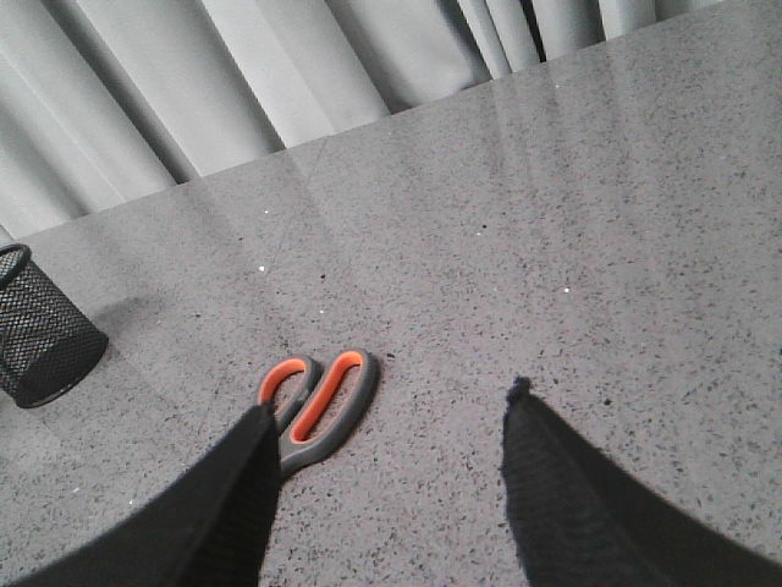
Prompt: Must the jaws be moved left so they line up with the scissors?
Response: yes

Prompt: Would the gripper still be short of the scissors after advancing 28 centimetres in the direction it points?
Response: no

